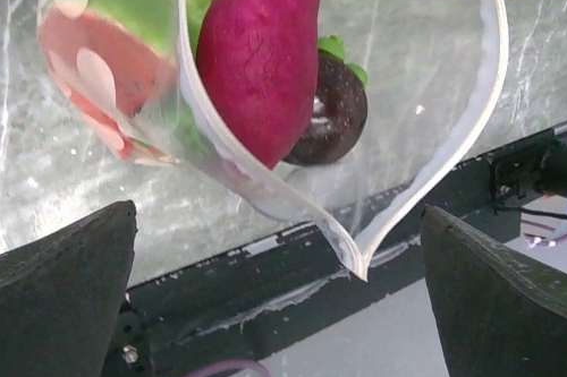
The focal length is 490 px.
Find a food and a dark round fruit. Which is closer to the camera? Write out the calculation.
Food: at (256, 59), depth ≈ 19.6 cm
Dark round fruit: at (332, 133), depth ≈ 24.0 cm
Depths: 19.6 < 24.0
Closer: food
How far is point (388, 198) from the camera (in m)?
0.503
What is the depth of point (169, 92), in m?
0.192
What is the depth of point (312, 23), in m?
0.208
